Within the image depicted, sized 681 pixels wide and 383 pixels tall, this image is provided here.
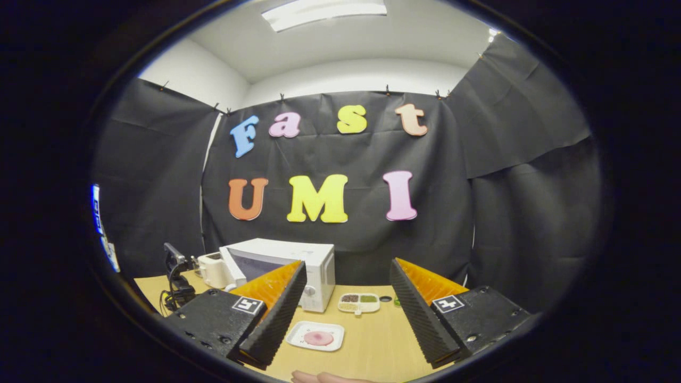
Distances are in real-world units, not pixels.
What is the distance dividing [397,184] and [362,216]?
0.261m

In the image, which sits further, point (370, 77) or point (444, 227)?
point (370, 77)

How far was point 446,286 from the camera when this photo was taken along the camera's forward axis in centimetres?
8.4

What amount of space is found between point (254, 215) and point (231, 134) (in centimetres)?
70.0

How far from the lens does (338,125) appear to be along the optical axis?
36.92 inches

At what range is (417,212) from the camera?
814 millimetres

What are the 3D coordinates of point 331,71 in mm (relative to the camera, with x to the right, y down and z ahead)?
(-107, -1370, 1239)

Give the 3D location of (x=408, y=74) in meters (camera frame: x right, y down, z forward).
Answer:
(0.628, -1.298, 1.131)

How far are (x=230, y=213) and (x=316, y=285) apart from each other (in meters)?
0.814

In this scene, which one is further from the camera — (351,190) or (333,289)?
(351,190)

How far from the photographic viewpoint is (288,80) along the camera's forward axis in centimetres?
128.0

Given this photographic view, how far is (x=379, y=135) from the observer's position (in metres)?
0.904

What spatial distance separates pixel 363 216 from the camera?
861 millimetres

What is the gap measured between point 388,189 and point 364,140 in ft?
1.121

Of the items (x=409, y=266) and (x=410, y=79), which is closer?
(x=409, y=266)

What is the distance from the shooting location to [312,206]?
2.974 feet

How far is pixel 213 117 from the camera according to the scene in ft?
3.027
